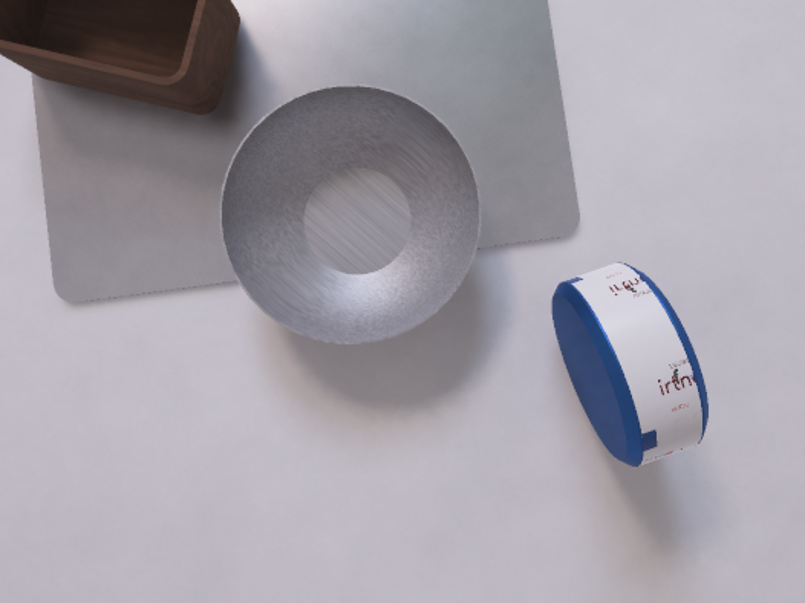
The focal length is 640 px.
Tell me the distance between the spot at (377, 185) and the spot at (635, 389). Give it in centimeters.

15.9

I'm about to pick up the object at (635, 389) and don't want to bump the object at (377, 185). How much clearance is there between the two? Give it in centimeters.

4.1

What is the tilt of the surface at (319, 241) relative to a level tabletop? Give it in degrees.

0

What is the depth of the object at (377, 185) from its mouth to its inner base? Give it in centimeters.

3.6

